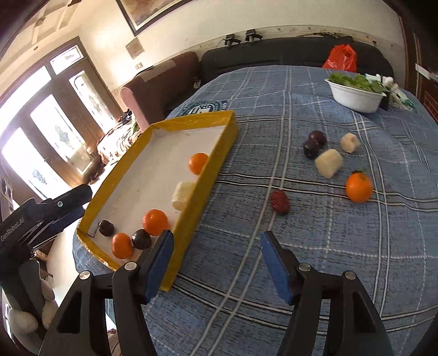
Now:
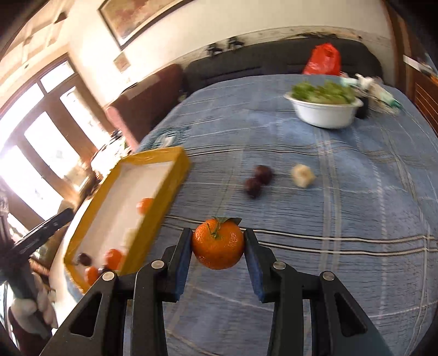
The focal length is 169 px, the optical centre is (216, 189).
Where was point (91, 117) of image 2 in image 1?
[98, 101]
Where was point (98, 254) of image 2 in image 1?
[127, 220]
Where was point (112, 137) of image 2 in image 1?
[120, 122]
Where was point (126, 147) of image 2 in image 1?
[135, 131]
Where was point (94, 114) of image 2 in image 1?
[101, 99]
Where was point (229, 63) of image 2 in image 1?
[247, 54]
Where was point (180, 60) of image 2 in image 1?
[196, 48]
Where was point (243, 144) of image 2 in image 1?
[289, 116]
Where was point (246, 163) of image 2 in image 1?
[298, 131]
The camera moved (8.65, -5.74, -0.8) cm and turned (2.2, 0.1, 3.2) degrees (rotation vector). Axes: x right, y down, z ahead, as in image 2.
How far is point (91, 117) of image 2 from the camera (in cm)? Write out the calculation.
Match in image 1: (98, 101)
Lens distortion: too large to triangulate
Estimated depth: about 229.2 cm
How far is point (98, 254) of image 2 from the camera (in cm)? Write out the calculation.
Match in image 1: (127, 220)
Lens distortion: too large to triangulate
Estimated depth: about 25.7 cm
